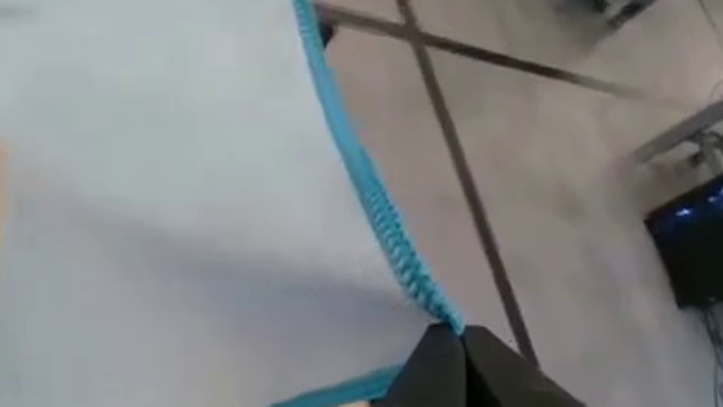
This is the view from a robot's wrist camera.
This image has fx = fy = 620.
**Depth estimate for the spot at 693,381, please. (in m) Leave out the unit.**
2.32

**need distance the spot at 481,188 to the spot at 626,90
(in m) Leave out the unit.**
1.51

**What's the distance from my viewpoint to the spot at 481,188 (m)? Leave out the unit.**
2.17

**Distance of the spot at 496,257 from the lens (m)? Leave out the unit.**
2.04

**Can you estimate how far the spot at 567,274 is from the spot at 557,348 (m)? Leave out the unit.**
0.33

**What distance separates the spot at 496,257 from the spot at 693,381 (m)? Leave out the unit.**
1.04

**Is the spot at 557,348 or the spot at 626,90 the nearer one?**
spot at 557,348

